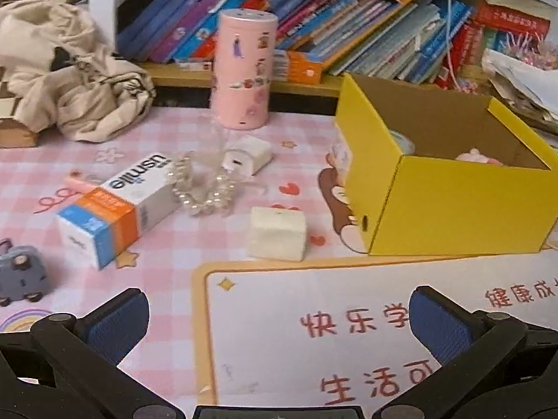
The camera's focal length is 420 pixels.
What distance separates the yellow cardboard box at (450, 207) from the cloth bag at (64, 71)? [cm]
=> 48.8 cm
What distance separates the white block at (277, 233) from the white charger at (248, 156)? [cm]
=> 14.4 cm
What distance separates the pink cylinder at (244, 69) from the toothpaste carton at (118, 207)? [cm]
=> 27.7 cm
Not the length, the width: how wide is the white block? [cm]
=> 5.2 cm
